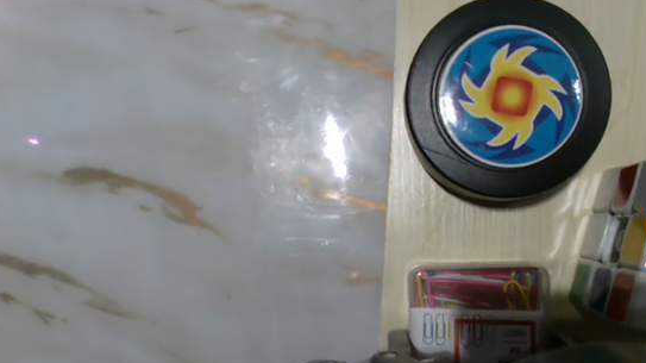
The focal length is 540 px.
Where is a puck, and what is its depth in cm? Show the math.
Pixel: (508, 98)
Edge pixels: (406, 100), (610, 100)
Apparent span = 610 - 406 = 204 px
True span: about 7.3 cm
Distance from the camera = focal length * true span / apparent span = 540 * 7.3 / 204 = 19.3 cm
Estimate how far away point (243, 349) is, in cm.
35.3
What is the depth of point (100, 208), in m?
0.356
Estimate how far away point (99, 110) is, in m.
0.357
